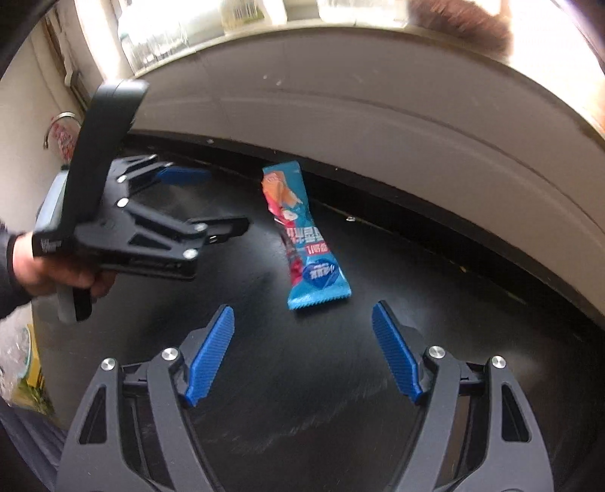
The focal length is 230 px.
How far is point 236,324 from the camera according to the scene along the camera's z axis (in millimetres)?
184

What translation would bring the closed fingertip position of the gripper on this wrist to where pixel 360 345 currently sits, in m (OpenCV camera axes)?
(0.042, 0.036, 0.034)

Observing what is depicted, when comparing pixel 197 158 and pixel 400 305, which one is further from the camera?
pixel 197 158

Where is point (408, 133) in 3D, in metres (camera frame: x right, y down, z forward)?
(0.070, -0.078, 0.130)

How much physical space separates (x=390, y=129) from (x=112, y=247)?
0.612ft

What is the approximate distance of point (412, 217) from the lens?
0.17 m

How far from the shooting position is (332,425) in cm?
13.3

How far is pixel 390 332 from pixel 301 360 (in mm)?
94

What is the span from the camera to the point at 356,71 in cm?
11.3

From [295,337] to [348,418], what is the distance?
0.08m

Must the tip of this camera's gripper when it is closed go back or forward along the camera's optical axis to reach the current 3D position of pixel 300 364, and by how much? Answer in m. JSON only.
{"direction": "forward", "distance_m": 0.032}

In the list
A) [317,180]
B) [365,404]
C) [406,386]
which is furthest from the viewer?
[317,180]

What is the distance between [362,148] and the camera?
6.48 inches

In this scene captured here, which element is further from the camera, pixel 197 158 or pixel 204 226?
pixel 197 158

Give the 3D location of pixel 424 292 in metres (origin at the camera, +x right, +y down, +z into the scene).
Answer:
(0.103, 0.036, 0.177)

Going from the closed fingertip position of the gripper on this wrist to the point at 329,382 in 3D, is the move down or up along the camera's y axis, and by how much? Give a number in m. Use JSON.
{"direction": "down", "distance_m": 0.062}

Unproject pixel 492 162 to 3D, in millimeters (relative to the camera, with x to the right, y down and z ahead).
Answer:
(119, -55, 102)

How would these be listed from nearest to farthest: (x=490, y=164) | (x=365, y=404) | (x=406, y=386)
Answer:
(x=406, y=386) → (x=490, y=164) → (x=365, y=404)

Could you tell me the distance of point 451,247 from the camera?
0.17 m

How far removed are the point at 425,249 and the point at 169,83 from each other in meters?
0.36

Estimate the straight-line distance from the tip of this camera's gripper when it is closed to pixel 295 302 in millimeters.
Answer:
45

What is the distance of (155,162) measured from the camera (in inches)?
7.24

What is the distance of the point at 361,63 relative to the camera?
0.10 meters

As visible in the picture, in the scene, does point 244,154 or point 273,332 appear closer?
point 273,332

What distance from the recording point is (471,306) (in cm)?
16.2

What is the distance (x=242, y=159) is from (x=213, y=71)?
112mm
